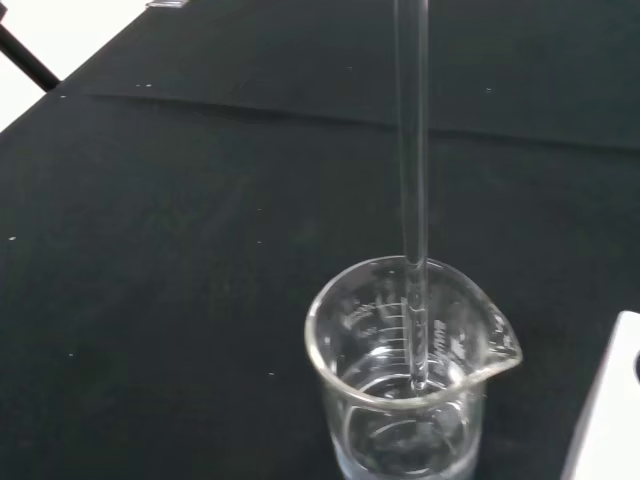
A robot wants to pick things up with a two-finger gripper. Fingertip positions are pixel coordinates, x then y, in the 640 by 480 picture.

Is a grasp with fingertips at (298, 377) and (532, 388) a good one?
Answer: Yes

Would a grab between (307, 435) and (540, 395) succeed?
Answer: Yes

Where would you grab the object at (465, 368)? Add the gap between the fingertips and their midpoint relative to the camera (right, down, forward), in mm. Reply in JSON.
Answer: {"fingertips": [[298, 372], [530, 365]], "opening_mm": 90, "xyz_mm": [35, 50, 241]}

